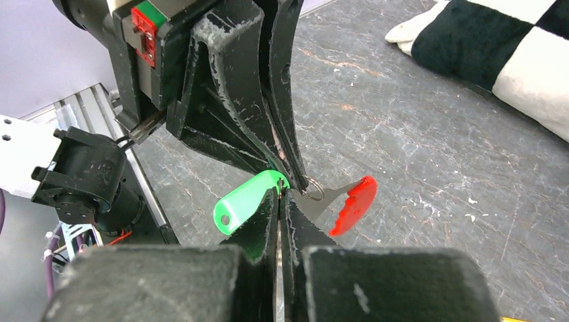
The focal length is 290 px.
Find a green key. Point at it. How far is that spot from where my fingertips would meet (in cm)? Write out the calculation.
Where the fingertips would meet: at (279, 194), depth ≈ 15.0 cm
Green key: at (237, 204), depth ≈ 15.9 cm
Ahead = object depth - fingertip depth = 15.9 - 15.0 = 0.9 cm
Right of the fingertips ≈ -2.3 cm
Down from the fingertips ≈ 0.7 cm
Total distance = sqrt(ahead^2 + right^2 + down^2) = sqrt(0.9^2 + (-2.3)^2 + 0.7^2) = 2.6 cm
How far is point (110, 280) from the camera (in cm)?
3.1
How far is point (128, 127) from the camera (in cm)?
14.3
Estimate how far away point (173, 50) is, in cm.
8.5
